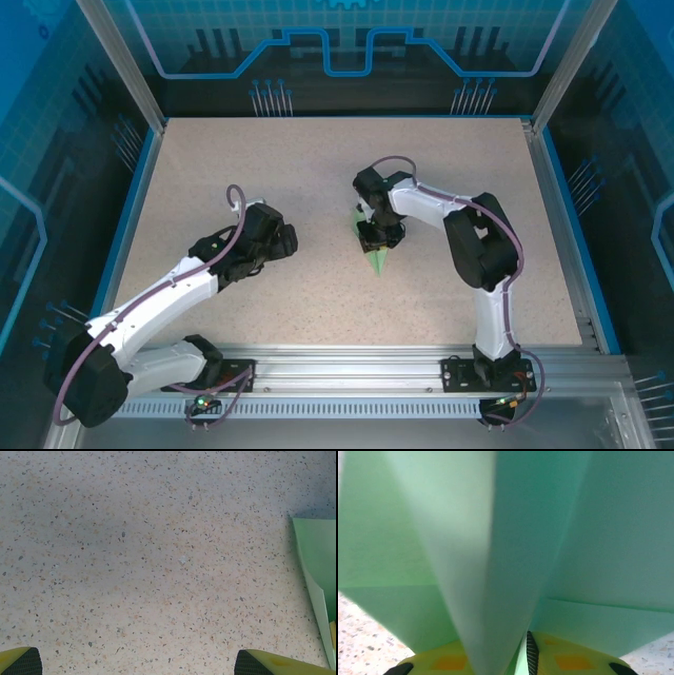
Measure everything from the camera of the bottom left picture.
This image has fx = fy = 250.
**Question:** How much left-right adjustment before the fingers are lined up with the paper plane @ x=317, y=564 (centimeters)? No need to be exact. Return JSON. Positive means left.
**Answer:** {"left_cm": -20}

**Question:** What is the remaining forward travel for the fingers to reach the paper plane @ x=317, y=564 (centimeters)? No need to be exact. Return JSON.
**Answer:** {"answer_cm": 19}

